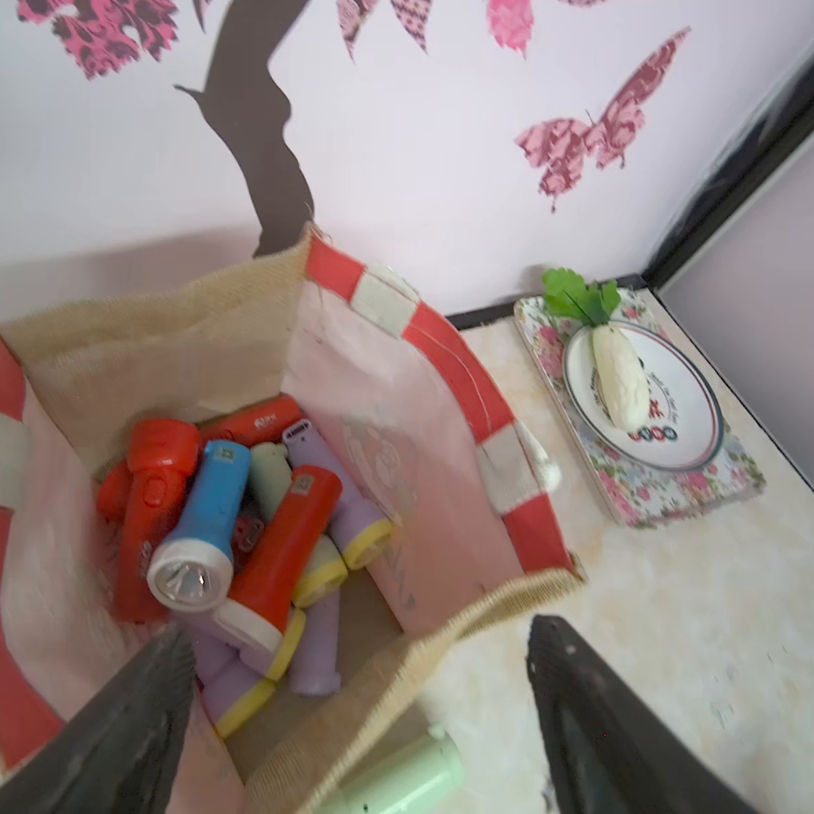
Prompt: Right or left: which way to slide the gripper toward the blue flashlight at (202, 523)?
A: left
B: right
Response: A

Prompt: how far in front of the tool tip is the blue flashlight at (202, 523), along the approach
A: 0.299 metres
B: 0.157 metres
C: 0.568 metres
Response: B

